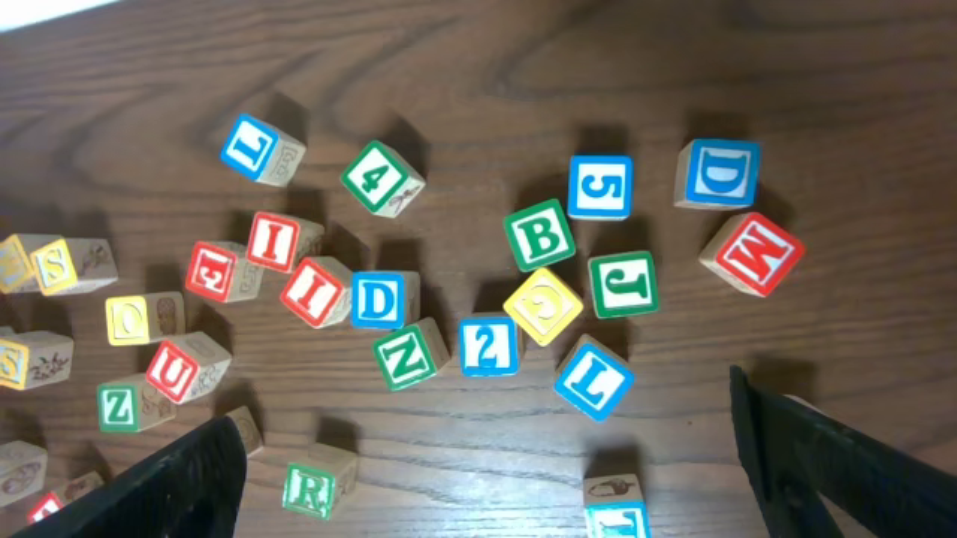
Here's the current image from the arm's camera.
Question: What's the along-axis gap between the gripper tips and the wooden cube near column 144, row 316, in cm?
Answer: 18.4 cm.

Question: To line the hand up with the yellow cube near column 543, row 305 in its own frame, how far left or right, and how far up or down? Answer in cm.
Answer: Right 3.5 cm, down 4.9 cm.

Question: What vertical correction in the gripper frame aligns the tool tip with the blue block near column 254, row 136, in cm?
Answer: Up 2.4 cm.

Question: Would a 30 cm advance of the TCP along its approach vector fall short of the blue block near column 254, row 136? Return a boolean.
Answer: False

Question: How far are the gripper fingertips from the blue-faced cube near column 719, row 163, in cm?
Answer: 19.7 cm.

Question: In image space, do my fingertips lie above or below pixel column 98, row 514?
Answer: Above.

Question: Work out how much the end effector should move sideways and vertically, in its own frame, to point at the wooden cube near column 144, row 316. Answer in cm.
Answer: Left 20.4 cm, down 8.0 cm.

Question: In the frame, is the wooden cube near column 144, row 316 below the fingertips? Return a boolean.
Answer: False.

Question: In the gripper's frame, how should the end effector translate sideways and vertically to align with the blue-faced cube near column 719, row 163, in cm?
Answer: Right 11.6 cm, up 2.1 cm.

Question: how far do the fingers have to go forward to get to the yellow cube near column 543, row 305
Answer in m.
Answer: 0.145 m.

